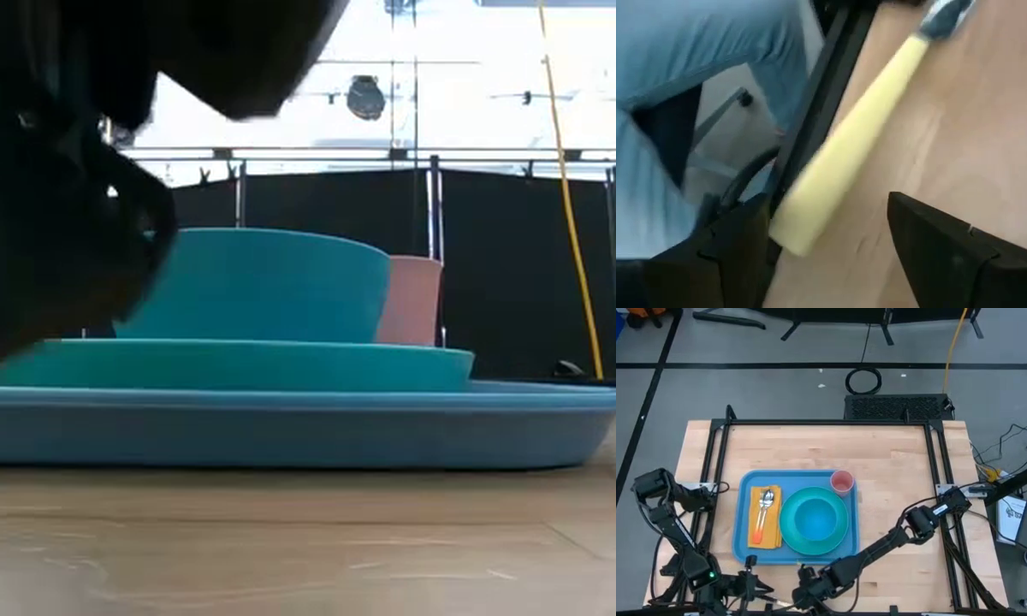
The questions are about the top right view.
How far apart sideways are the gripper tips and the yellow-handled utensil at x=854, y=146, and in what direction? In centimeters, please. 1.3 cm right
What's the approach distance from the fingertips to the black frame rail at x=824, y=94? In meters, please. 0.040 m
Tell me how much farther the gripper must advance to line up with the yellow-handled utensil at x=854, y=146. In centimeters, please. 1.7 cm
